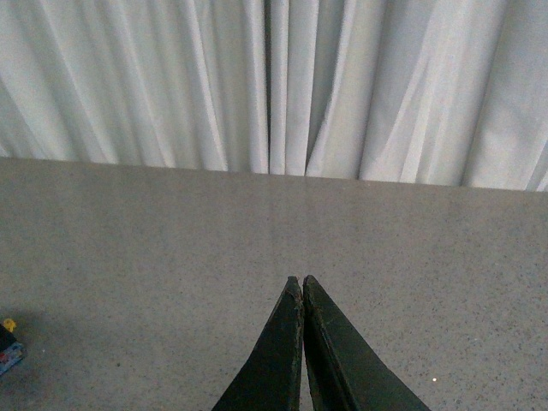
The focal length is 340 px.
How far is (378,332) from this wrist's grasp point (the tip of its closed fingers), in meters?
0.30

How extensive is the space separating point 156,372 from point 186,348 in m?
0.04

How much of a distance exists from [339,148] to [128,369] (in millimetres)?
486

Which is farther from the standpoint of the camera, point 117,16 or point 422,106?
point 117,16

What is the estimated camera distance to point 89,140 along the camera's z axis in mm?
739

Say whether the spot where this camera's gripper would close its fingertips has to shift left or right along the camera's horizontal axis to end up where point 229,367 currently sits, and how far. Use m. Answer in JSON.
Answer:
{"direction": "left", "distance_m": 0.052}

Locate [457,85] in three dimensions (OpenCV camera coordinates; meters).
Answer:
(0.289, -0.196, 0.532)

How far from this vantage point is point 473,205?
1.849 ft

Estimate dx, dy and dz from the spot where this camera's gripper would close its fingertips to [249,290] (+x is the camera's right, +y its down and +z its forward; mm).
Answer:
(-38, 78, 321)

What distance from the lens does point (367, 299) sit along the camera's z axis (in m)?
0.40

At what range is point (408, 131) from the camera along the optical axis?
56.2 centimetres

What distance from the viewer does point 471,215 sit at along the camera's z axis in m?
0.54

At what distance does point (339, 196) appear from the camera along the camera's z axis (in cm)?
60.8

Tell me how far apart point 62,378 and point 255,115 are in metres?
0.47

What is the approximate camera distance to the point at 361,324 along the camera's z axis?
369 mm

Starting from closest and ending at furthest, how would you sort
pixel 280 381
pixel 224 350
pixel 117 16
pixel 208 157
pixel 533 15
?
pixel 280 381 → pixel 224 350 → pixel 533 15 → pixel 117 16 → pixel 208 157

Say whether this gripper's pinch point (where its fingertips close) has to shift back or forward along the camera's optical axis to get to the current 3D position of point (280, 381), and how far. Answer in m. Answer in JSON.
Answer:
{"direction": "back", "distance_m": 0.039}

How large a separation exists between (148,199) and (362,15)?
46.9 centimetres

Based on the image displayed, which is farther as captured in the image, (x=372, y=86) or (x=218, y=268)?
(x=372, y=86)

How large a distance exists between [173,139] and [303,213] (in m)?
0.34

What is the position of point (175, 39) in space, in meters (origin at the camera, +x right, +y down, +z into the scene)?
(-0.175, -0.300, 0.599)

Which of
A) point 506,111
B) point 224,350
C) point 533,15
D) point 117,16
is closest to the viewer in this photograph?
point 224,350

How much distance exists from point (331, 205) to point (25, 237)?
494mm

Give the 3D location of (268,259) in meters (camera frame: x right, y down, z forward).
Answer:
(-0.008, 0.069, 0.471)

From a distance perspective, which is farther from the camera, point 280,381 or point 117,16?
point 117,16

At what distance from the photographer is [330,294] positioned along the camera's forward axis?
40.9 centimetres

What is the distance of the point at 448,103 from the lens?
0.55m
